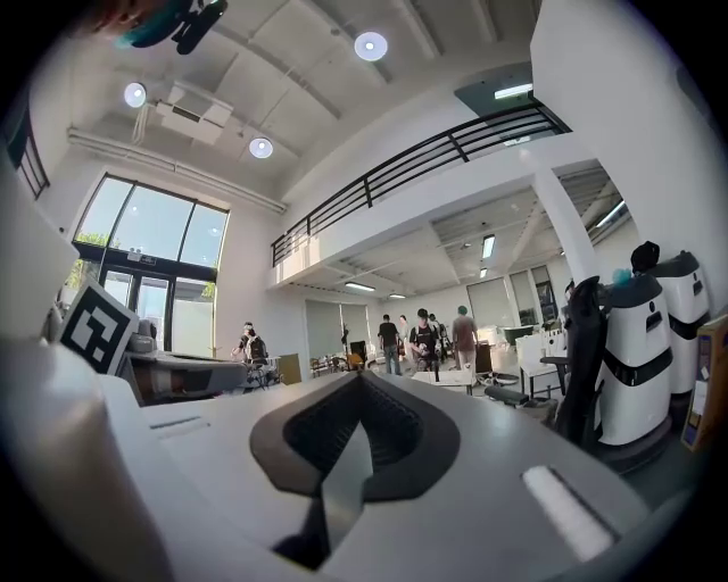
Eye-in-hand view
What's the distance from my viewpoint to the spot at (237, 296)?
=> 3.43 m
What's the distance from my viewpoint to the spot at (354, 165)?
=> 3.05 m
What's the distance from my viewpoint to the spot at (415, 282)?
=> 5.61 m
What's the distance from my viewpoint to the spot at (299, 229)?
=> 3.63 m
